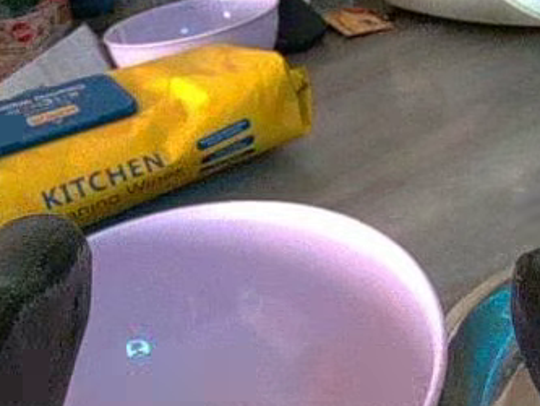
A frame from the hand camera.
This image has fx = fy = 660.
Q1. Can you see whether the point at 184,73 or the lilac bowl @ 226,397 is farther from the camera?
A1. the point at 184,73

Q2. From the camera, how far is the point at 424,138, in mm?
A2. 389 millimeters

Q3. Determine the distance from the point at 210,288 to the lilac bowl @ 226,397. Answer in mm.
A3. 36 millimeters

Q4. Need the closer of the point at 125,2 and the point at 399,127 to the camera.
A4. the point at 399,127

Q5. distance from camera to the point at 60,114, in mm?
A5. 355 millimeters

Q6. Compare the depth of the point at 210,288 and the point at 158,28. Which is farther?
A6. the point at 158,28

